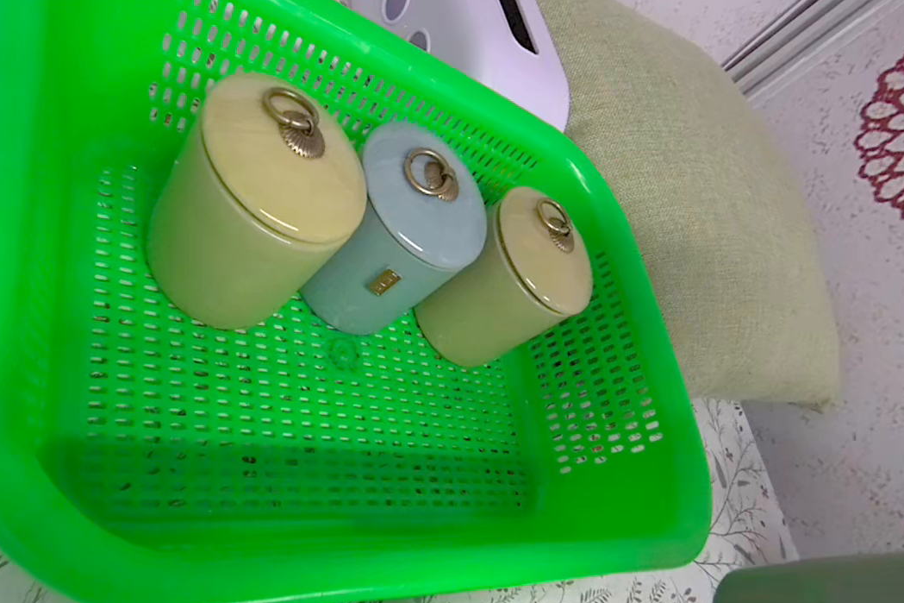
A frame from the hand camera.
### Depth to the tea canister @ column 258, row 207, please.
22.7 cm.

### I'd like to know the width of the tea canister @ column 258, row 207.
7.5 cm.

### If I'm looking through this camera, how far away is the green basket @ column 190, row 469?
26.3 cm.

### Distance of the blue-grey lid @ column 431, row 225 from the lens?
28.0 cm.

